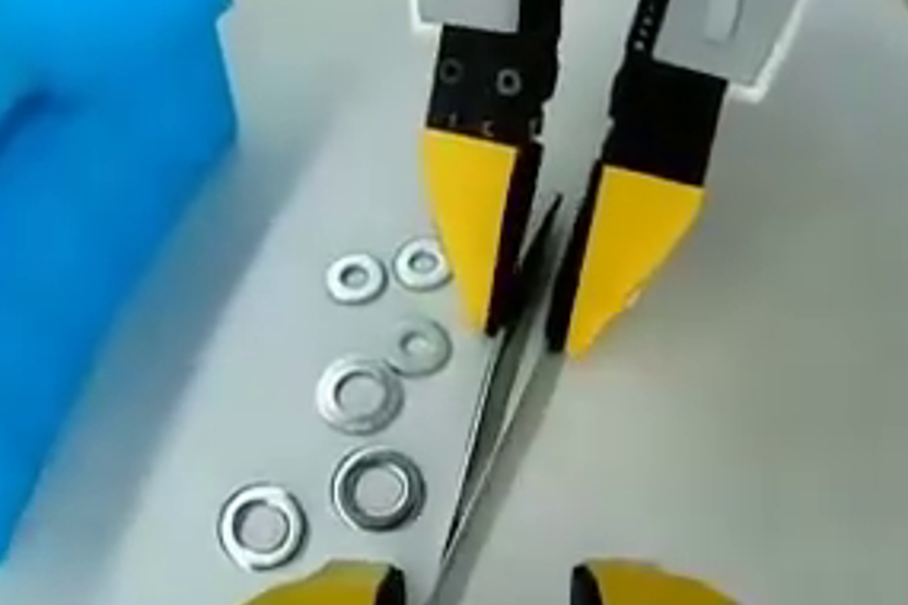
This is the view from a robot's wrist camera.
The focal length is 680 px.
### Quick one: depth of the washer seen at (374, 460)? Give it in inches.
5.4 inches

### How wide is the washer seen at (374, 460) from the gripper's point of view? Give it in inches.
0.8 inches

